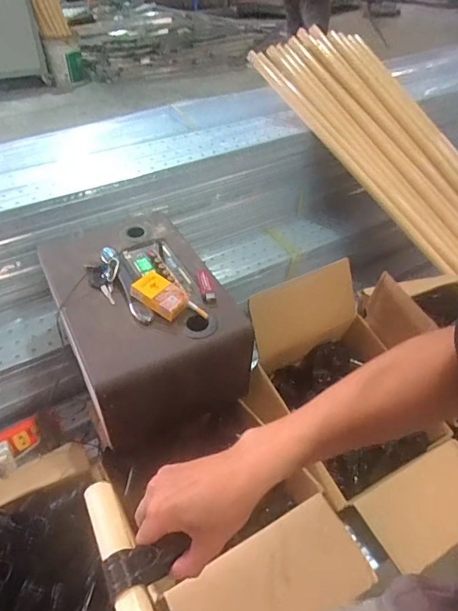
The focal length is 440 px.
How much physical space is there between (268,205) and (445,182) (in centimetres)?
55.2

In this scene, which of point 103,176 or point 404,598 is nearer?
point 404,598

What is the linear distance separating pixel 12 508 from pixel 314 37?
1.464 metres

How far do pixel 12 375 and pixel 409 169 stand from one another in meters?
1.204

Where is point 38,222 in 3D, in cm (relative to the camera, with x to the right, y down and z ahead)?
(-42.0, -18.4, 97.2)

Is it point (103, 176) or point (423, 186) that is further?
point (423, 186)

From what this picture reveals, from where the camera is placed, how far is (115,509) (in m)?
0.431

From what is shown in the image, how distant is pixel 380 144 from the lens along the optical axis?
4.322 ft

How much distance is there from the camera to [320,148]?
1.307m

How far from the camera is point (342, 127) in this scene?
51.23 inches

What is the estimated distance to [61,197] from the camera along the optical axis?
983 mm

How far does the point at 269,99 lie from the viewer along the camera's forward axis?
1392 mm

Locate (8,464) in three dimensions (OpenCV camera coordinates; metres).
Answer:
(-0.427, 0.307, 0.854)

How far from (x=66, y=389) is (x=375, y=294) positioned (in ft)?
2.437

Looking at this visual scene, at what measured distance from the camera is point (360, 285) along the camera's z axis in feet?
4.706

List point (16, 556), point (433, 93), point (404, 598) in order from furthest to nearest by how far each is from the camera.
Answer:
1. point (433, 93)
2. point (16, 556)
3. point (404, 598)

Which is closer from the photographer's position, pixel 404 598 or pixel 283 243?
pixel 404 598

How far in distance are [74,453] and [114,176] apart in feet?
2.148

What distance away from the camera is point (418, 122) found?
55.95 inches

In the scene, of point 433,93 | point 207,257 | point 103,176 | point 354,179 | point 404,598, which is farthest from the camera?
point 433,93

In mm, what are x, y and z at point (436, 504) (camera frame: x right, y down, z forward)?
(363, 347, 770)

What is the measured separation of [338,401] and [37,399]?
84.8 cm

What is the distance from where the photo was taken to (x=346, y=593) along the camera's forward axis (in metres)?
0.587
